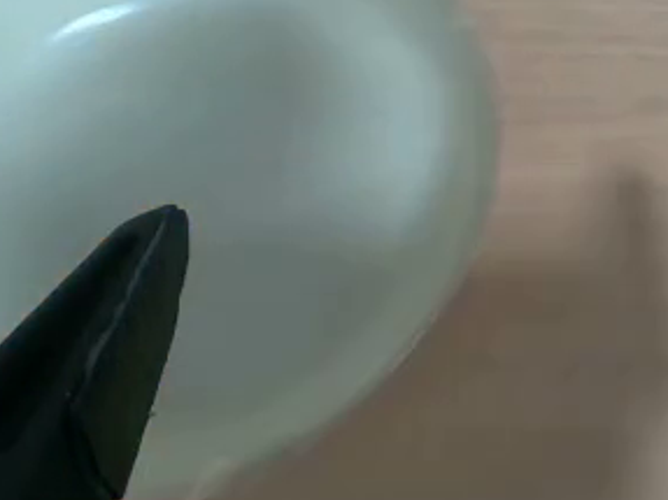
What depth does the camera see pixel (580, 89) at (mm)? 176
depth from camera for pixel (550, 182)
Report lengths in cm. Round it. 17
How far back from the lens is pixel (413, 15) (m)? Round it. 0.19
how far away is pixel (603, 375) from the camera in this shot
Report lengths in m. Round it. 0.15
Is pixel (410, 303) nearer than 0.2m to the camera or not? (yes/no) Yes.
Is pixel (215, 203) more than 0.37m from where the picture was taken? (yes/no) No.
